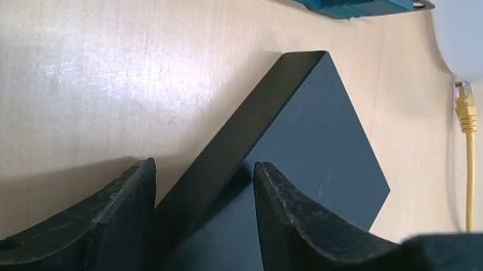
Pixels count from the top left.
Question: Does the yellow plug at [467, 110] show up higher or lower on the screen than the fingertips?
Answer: higher

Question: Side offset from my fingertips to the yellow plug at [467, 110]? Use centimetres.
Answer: right: 20.2 centimetres

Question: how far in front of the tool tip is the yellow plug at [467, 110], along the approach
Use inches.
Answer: around 5.0 inches

